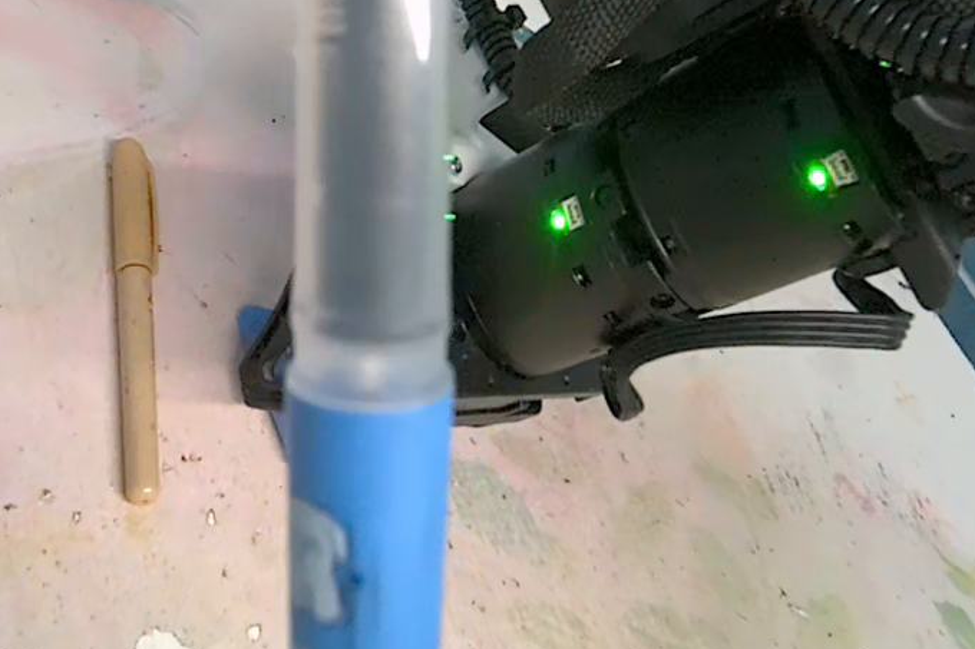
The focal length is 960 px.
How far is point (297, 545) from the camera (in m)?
0.068
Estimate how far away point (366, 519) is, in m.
0.065
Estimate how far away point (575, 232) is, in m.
0.213
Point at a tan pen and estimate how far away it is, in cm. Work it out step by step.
Pixel: (135, 196)
Endpoints: (131, 139), (145, 503)
Size in the image = √((145 - 131)² + (503 - 139)²) = 364 px
Actual size ≈ 13.5 cm
Distance = focal length × actual size / size in the image = 960 × 13.5 / 364 = 35.6 cm
